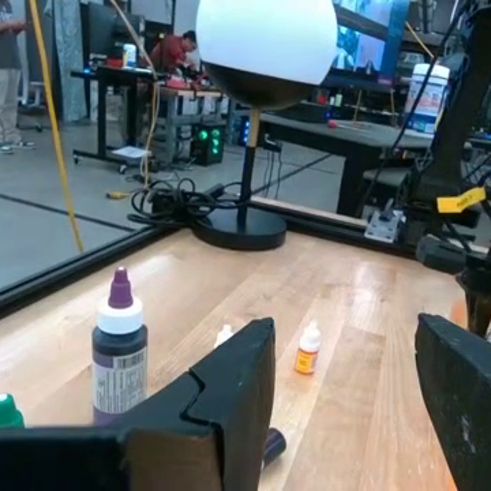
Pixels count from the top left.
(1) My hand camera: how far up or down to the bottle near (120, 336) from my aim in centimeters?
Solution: 8.9 centimetres down
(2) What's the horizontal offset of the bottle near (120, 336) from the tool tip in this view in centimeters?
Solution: 12.4 centimetres left
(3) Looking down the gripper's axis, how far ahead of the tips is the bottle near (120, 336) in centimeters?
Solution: 14.4 centimetres
